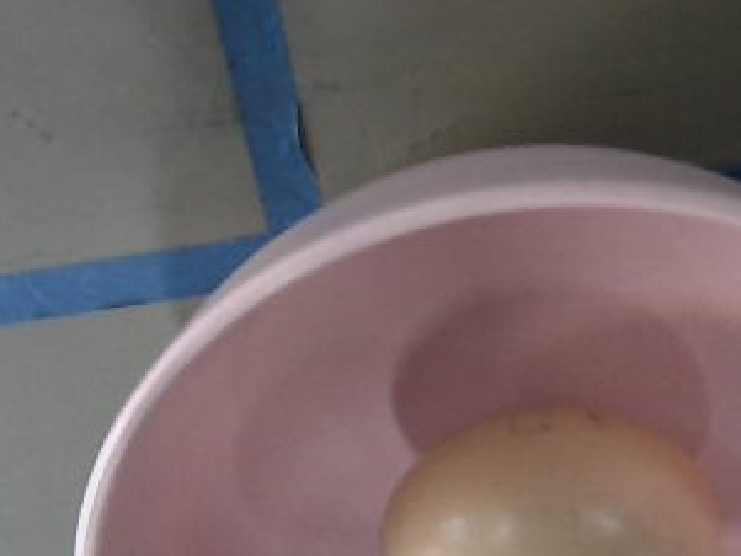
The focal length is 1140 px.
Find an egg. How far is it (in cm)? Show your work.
Location: (550, 535)
Opposite edges: (382, 536), (717, 536)
Span in pixels = 717 - 382 = 335 px
Actual span ~ 5.7 cm
Depth = focal length * actual span / span in pixels = 1140 * 5.7 / 335 = 19.4 cm
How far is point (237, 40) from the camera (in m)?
0.181
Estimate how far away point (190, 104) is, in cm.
18.5
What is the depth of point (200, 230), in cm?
19.5
